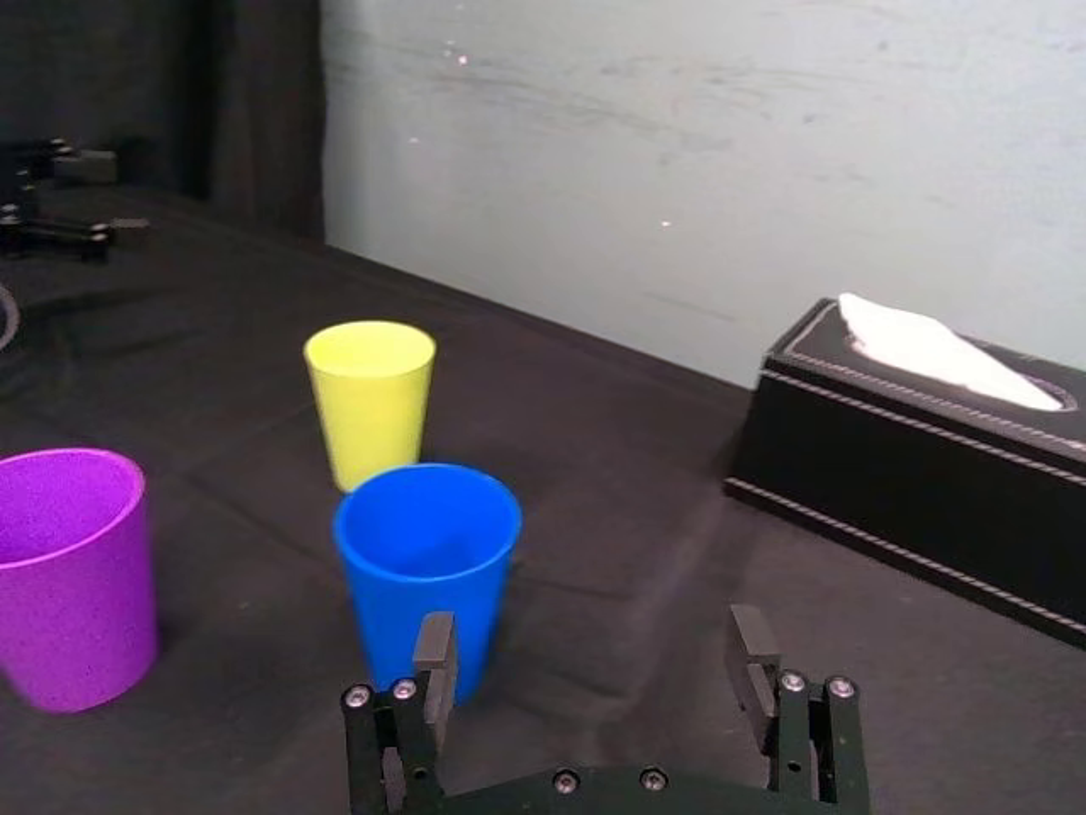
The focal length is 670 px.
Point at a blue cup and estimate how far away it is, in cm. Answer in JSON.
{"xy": [428, 562], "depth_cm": 28.3}
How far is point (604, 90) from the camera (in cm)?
76.7
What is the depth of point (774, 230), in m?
0.720
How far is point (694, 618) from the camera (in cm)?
31.8
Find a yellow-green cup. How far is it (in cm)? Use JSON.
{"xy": [370, 399], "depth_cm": 32.7}
